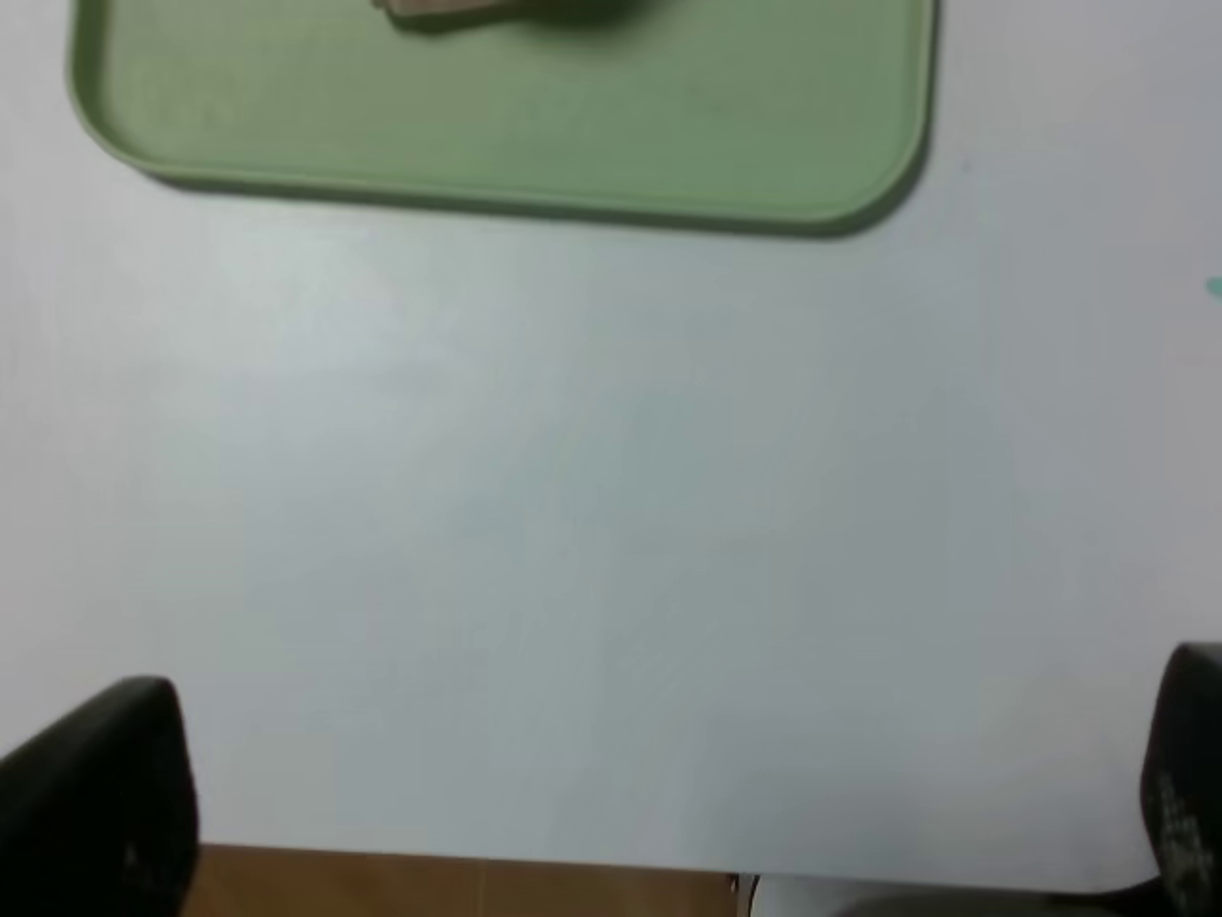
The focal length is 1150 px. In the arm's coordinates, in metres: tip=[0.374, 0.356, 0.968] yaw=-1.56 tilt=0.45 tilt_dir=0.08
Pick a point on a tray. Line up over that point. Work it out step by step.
Tray: at (518, 132)
Spot straight below the gripper: (655, 594)
Error right in the picture ≈ -0.042 m
Error up in the picture ≈ 0.148 m
Picture right, in the arm's axes = (cos(yaw), sin(yaw)) = (cos(-1.56), sin(-1.56)) = (0.011, -1.000)
Picture up, in the arm's axes = (-sin(yaw), cos(yaw)) = (1.000, 0.011)
Move = error right × picture right + error up × picture up = -0.042 × (0.011, -1.000) + 0.148 × (1.000, 0.011) = (0.148, 0.044) m
New position = tip + move = (0.374, 0.356) + (0.148, 0.044) = (0.522, 0.400) m
Distance to move = √(0.148² + 0.044²) = 0.154 m
Lined up to begin with (within 0.02 m)? 0.154 ≥ 0.02, so no
